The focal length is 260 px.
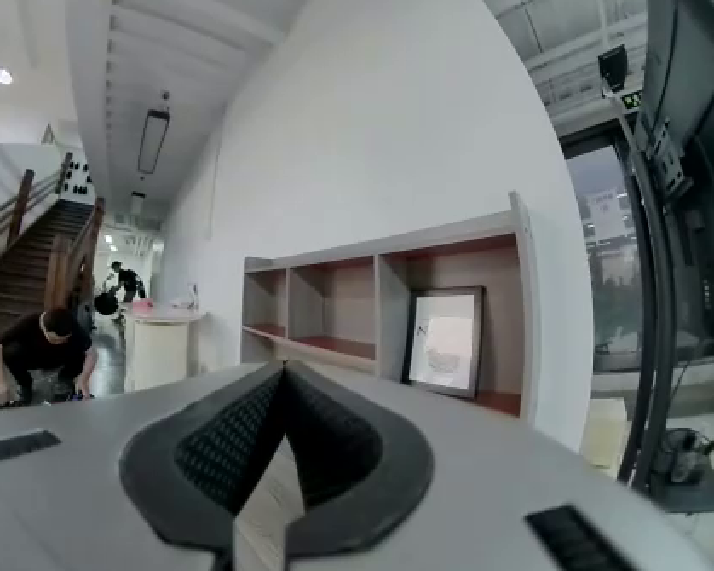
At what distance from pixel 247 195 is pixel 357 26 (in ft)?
3.234

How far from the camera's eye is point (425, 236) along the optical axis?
0.566 meters

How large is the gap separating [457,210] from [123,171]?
4080mm

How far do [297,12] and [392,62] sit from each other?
1137mm

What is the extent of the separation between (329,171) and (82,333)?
1.957 m

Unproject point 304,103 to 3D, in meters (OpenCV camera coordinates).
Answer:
(-0.195, -0.788, 0.924)

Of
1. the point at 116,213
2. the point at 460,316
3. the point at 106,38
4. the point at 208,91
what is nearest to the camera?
the point at 460,316

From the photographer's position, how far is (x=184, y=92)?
1.476 metres

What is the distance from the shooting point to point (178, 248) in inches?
99.32

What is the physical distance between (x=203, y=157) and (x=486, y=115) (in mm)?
2626

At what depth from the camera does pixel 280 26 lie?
1044 mm

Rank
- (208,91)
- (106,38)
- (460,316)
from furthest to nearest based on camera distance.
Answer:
(208,91) → (106,38) → (460,316)

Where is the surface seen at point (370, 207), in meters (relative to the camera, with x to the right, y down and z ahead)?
(0.043, -0.214, 0.701)

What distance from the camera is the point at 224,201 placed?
5.007 ft

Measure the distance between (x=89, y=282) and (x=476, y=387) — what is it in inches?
197.44

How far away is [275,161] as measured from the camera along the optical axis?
1.069 metres

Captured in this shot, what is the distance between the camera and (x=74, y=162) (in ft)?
10.052

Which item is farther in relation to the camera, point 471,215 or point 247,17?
point 247,17

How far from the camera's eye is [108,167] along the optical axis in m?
2.111

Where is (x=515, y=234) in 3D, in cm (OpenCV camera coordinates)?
(23.6, -6.6, 36.6)

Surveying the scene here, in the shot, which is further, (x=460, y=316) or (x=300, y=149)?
(x=300, y=149)

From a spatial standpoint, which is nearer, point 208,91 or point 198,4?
point 198,4

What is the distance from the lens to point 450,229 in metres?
0.533
